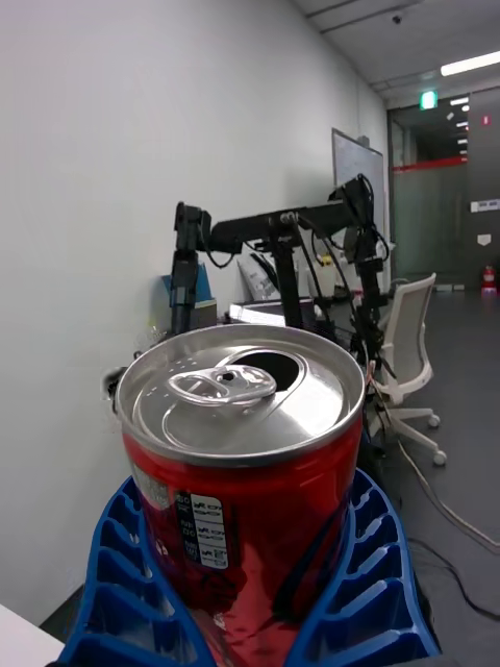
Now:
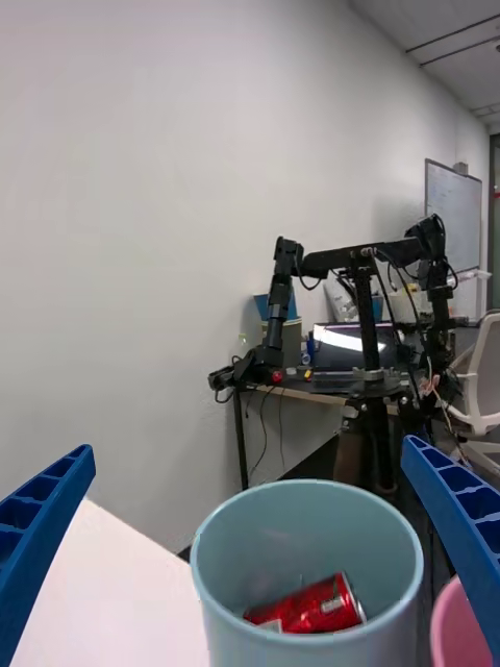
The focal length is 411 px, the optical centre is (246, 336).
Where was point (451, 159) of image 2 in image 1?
[355, 132]
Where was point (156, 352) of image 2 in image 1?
[50, 349]
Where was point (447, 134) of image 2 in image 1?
[350, 107]
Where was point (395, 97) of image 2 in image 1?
[299, 64]
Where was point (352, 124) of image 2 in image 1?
[257, 89]
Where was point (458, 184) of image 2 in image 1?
[363, 157]
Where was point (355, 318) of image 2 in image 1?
[273, 295]
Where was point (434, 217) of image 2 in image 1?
[360, 178]
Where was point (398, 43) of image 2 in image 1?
[299, 6]
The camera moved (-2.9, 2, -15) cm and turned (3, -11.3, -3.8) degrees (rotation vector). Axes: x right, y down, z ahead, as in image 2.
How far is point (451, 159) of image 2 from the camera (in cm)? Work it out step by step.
In image 1: (355, 132)
Lens distortion: small
Without the rotation = (355, 132) rotated by (-3, 11.3, 3.8) degrees = (458, 154)
Shift in x = 458 − 451 = 7 px, too small to triangulate
Estimated depth ≈ 424.6 cm
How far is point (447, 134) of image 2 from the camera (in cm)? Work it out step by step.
In image 1: (350, 107)
Lens distortion: small
Without the rotation = (350, 107) rotated by (-3, 11.3, 3.8) degrees = (453, 129)
Shift in x = 453 − 447 = 6 px, too small to triangulate
Estimated depth ≈ 411.7 cm
